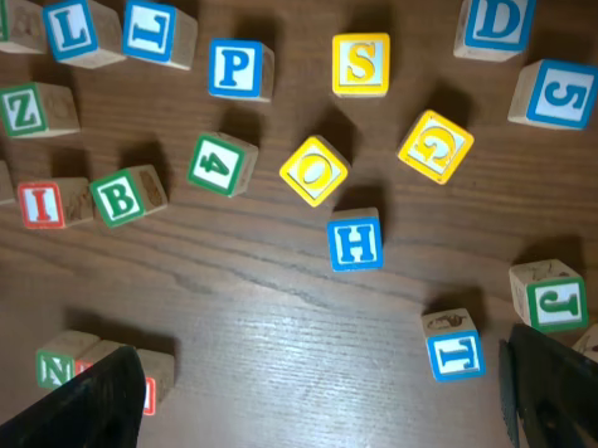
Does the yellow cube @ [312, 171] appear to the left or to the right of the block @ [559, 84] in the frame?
Left.
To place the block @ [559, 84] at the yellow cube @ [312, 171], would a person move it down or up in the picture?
Down.
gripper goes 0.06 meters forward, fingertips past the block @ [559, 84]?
Nope.
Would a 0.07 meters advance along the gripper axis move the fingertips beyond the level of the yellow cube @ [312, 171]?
Nope.
